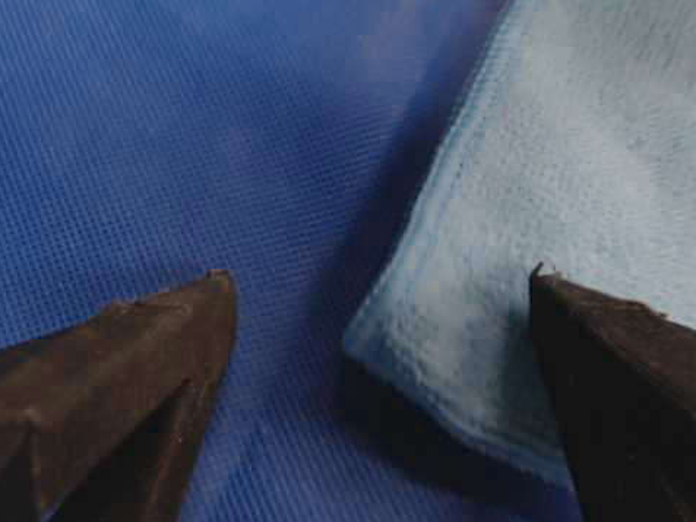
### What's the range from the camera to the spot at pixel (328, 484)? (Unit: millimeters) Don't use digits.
one hundred fifty-nine millimetres

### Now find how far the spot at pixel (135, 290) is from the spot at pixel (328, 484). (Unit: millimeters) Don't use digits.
forty-eight millimetres

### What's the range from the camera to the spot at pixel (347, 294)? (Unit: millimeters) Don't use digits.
one hundred seventy-two millimetres

